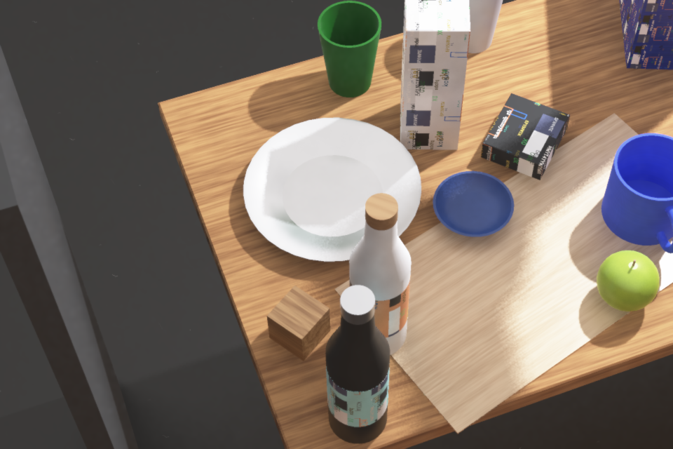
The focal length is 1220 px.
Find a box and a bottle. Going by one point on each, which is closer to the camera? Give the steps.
Box: at (525, 136), depth ≈ 141.3 cm
Bottle: at (357, 370), depth ≈ 111.1 cm
Compare the depths: 111.1 < 141.3
Closer: bottle
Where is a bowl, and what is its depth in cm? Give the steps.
Location: (473, 203)
Edges: (433, 204), (513, 204)
Size in pixels = 513 − 433 = 80 px
Real size ≈ 9.0 cm
Distance from the camera = focal length × real size ÷ size in pixels = 1220 × 9.0 ÷ 80 = 137.2 cm
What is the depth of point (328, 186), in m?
1.409
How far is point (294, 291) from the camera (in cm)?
128.0
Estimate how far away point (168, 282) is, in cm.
210.0
